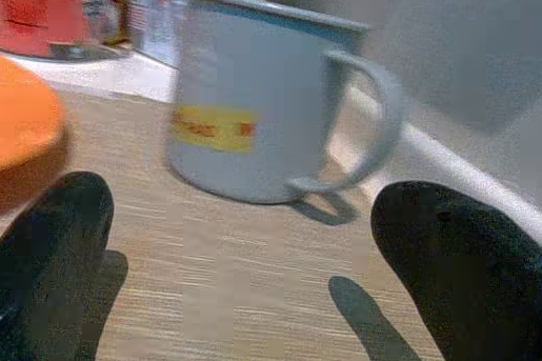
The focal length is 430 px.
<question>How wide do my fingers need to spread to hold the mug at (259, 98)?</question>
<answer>~8.8 centimeters</answer>
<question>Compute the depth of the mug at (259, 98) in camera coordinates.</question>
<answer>~15.9 centimeters</answer>
